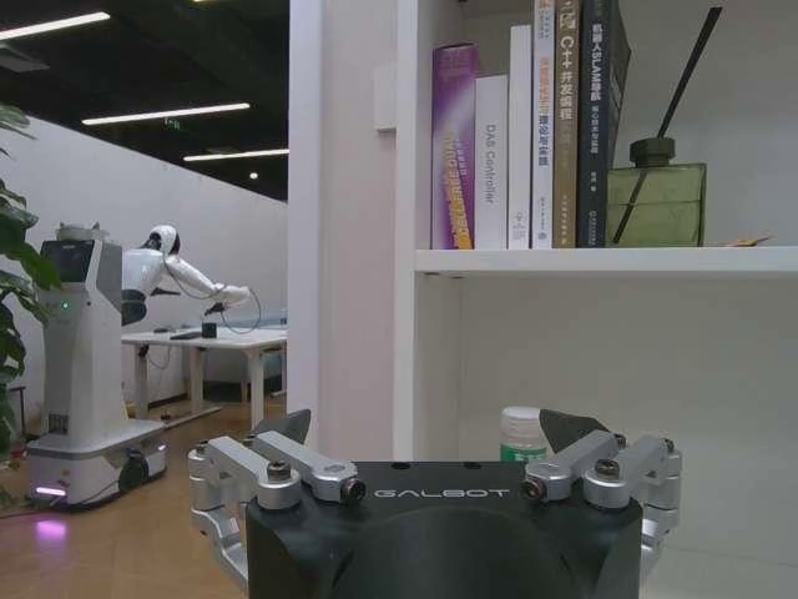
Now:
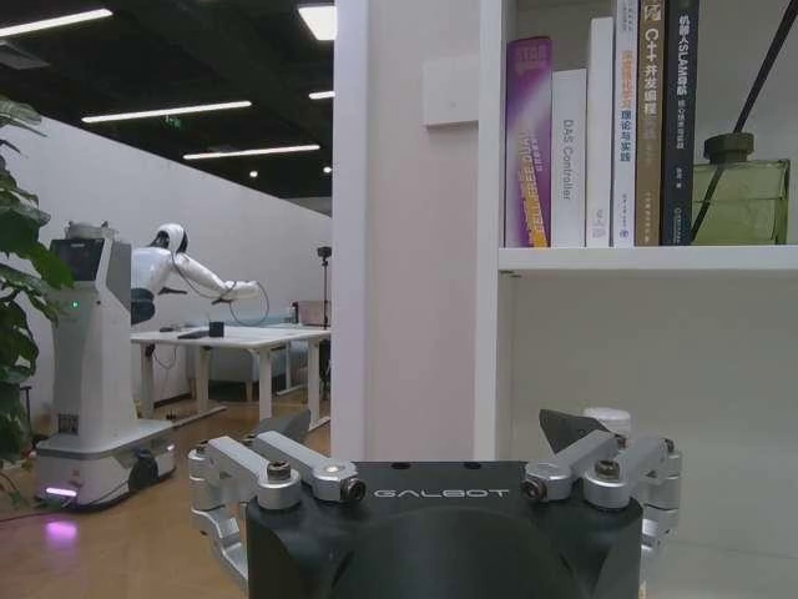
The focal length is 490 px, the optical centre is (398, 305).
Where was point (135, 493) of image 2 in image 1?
[125, 493]
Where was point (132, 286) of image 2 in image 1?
[123, 287]
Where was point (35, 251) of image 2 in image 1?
[24, 252]
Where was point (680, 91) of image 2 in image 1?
[593, 97]
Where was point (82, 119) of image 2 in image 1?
[83, 121]
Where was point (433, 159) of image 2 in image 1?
[383, 162]
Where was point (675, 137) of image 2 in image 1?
[589, 142]
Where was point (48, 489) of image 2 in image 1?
[37, 489]
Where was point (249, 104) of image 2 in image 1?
[248, 106]
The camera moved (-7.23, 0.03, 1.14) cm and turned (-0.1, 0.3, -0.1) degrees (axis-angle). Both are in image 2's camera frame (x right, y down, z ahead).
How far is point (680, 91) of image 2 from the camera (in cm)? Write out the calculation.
Same point in image 1: (593, 97)
Lens distortion: small
With the camera's turn undone = (593, 97) rotated by (0.1, -0.3, 0.1) degrees = (591, 97)
Shift in x = 591 - 680 = -89 px
Pixels from centre = 591 - 398 = 193 px
Depth = (focal length × move right - pixels from centre × move ahead) / shift = (490 × (-7.23) - 193 × 1.14) / (-89) = (-3542.7 - 220.02) / (-89) = -3762.72 / (-89) = 42.3 cm
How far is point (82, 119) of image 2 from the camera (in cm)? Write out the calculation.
Same point in image 1: (83, 121)
Lens distortion: small
With the camera's turn undone = (83, 121) rotated by (0.1, -0.3, 0.1) degrees = (79, 119)
Shift in x = 79 - 82 = -3 px, too small to triangulate
Estimated depth ≈ 646.5 cm
